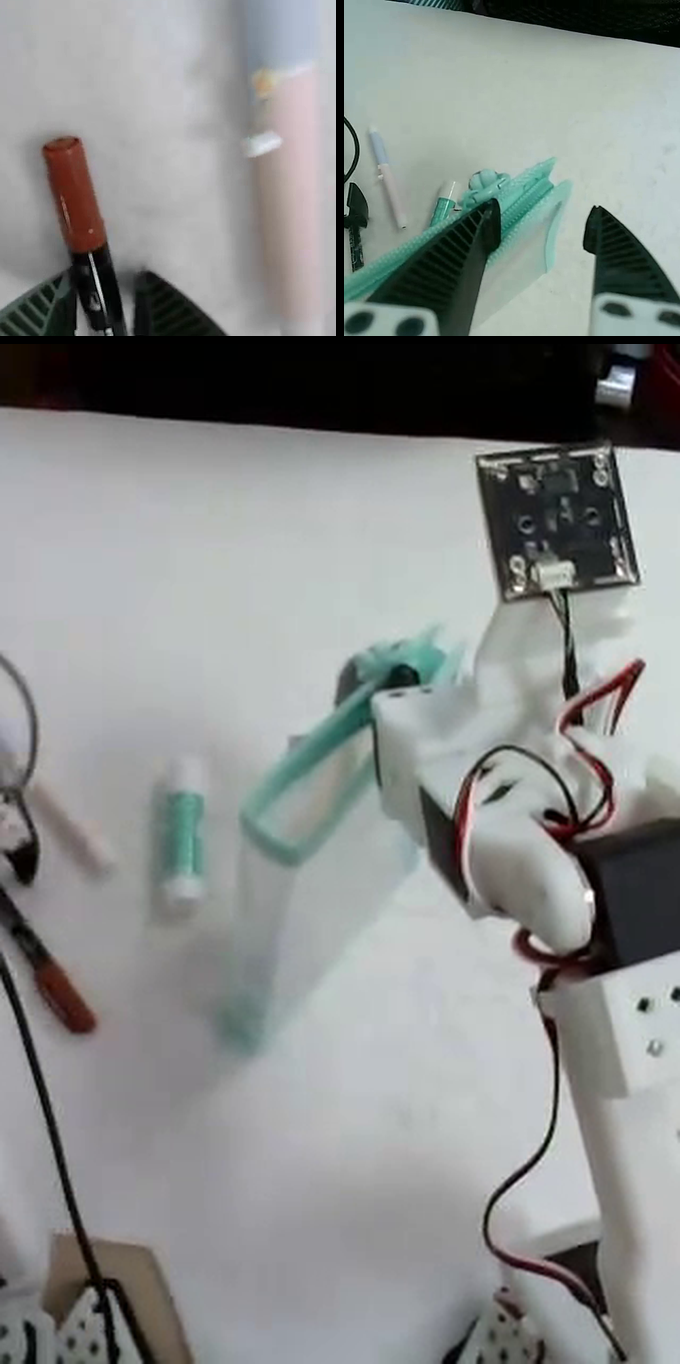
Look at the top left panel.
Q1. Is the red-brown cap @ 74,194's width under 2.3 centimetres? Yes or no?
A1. Yes

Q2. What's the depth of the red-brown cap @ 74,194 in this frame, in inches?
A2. About 4.7 inches

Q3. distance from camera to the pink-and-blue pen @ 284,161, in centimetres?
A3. About 11.7 centimetres

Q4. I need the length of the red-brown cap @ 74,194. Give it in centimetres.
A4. About 3.3 centimetres

